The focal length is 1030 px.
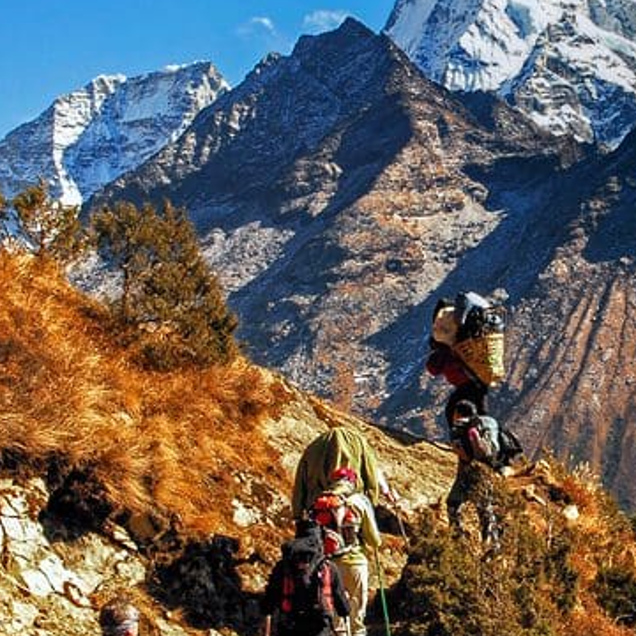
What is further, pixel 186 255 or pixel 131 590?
pixel 186 255

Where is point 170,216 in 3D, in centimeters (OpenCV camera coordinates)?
(-223, -153, 1558)

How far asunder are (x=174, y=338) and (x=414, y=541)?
162 inches

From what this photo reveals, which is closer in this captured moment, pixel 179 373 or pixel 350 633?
pixel 350 633

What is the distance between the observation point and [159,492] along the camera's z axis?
10.5 m

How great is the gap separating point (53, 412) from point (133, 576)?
1764 mm

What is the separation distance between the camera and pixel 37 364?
10686 millimetres

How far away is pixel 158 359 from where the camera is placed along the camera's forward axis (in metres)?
12.9

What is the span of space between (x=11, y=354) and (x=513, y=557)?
5900mm

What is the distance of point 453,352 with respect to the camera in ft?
45.1

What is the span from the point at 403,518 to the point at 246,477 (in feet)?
8.20

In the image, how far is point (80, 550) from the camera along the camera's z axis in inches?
380

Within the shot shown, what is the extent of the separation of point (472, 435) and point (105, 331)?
193 inches

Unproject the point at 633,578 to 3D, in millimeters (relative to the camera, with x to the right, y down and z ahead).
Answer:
(3880, 3209, 12519)

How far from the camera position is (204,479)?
1150cm

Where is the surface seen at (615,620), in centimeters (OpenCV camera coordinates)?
(348, 355, 1191)

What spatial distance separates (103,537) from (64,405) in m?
1.37

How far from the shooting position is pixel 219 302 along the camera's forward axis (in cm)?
1450

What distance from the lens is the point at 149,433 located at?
11.2m

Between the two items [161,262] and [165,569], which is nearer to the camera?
[165,569]

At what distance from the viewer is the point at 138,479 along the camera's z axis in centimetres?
1045
